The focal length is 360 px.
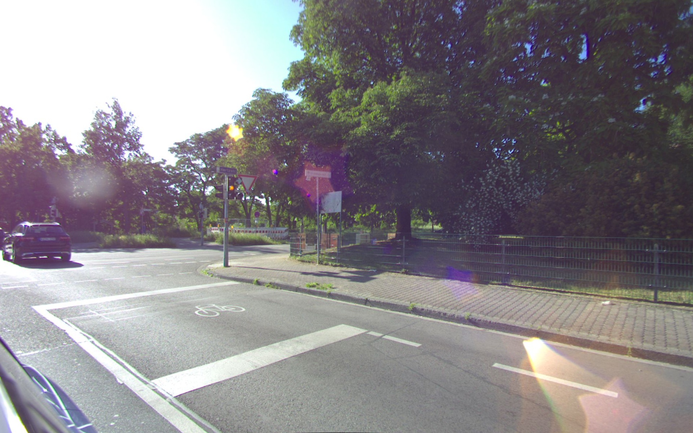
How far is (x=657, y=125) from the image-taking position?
10966 millimetres

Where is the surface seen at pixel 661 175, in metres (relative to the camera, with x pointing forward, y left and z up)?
(8.09, -7.19, 0.88)

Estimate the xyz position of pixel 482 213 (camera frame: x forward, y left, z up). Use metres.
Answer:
(11.55, -4.52, 0.05)

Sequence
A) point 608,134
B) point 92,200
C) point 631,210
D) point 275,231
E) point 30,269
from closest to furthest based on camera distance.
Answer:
point 631,210, point 30,269, point 608,134, point 275,231, point 92,200

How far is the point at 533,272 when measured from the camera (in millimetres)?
8013

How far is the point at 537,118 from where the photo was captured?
37.2ft

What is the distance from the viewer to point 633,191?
8120mm

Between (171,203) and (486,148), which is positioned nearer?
(486,148)

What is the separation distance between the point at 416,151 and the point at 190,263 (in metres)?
8.75

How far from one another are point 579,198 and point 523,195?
5.74 feet

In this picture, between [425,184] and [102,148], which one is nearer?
[425,184]

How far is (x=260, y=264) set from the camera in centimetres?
1074

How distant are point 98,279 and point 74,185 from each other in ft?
131

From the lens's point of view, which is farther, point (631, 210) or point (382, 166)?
point (382, 166)

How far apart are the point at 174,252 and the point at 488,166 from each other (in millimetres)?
15171

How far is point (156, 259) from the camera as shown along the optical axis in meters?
13.7

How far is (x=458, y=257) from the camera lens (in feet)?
33.0

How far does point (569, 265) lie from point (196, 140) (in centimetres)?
4592

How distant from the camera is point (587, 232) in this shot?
863 centimetres

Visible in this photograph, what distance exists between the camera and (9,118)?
42.8m

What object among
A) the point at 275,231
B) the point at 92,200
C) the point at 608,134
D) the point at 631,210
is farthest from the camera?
the point at 92,200

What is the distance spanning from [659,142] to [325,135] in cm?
1042

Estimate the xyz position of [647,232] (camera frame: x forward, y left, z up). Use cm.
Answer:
(776, -659, -36)
